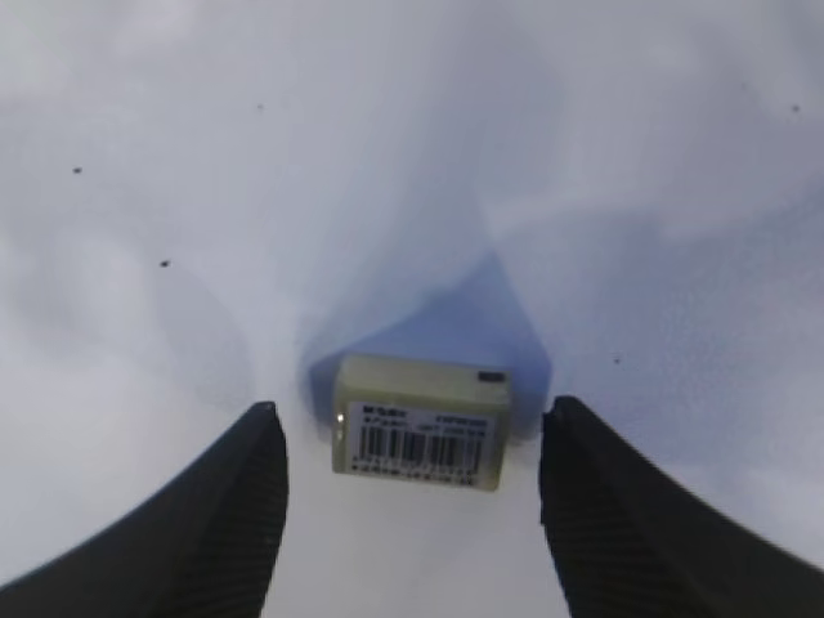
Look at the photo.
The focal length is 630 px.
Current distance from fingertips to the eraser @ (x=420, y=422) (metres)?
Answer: 0.005 metres
